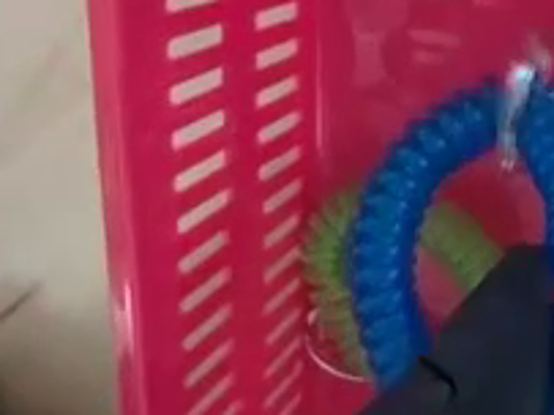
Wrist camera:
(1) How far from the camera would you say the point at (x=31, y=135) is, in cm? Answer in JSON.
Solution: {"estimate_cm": 20.6}
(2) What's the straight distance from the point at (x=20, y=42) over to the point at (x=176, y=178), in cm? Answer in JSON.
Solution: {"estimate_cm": 7.3}
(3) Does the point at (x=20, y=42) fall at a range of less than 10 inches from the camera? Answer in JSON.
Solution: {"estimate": true}
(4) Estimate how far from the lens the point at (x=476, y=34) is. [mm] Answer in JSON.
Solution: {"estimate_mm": 162}
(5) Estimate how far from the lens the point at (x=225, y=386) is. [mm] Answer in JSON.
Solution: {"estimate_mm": 168}
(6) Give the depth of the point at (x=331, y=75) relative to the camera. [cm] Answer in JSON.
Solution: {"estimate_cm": 17.4}
